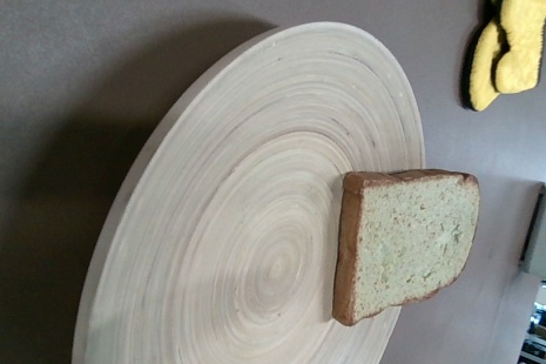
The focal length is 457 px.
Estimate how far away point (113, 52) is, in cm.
18.6
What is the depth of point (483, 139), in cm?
63.4
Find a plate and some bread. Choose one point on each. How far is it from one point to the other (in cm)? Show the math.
Plate: pixel (222, 271), depth: about 25.3 cm
Bread: pixel (410, 242), depth: about 35.6 cm
Gap in the image plane: about 13.3 cm
Depth gap = 35.6 - 25.3 = 10.3 cm
Distance = sqrt(gap in the image plane^2 + depth gap^2) = sqrt(13.3^2 + 10.3^2) = 16.8 cm
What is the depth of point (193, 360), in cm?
24.8
